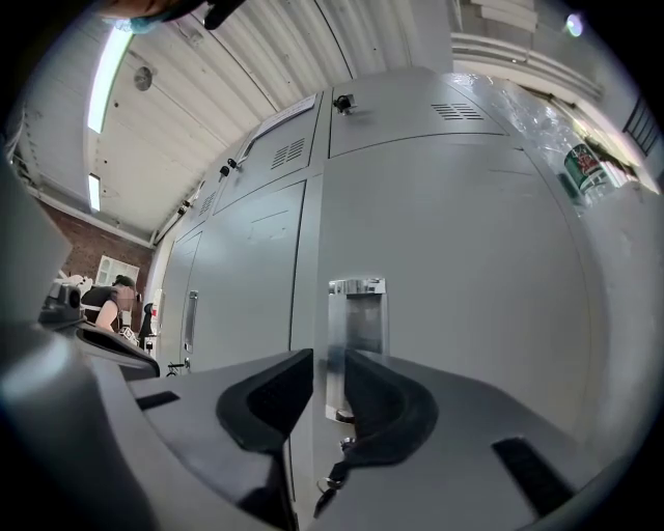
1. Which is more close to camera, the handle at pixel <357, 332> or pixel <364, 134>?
the handle at pixel <357, 332>
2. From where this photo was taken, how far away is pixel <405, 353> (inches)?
around 3.7 inches
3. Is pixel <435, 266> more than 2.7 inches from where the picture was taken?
yes
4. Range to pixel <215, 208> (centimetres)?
around 29.6 centimetres
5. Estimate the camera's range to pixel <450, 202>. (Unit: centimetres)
around 11.1 centimetres
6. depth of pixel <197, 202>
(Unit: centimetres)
around 39.6 centimetres
